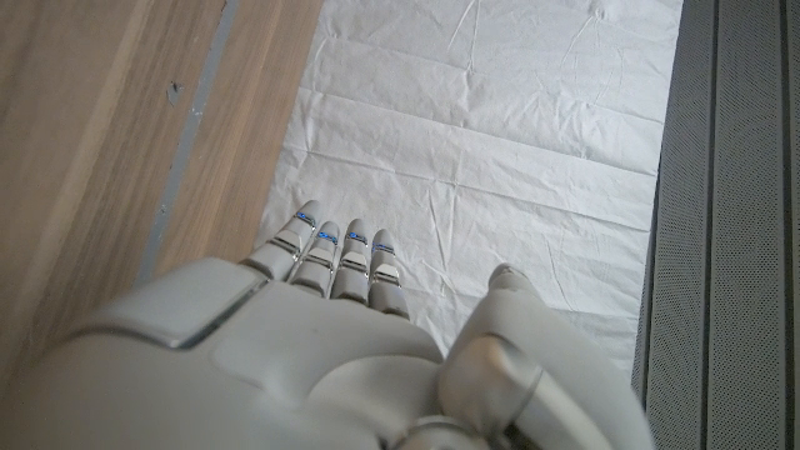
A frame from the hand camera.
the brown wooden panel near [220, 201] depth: 326 mm
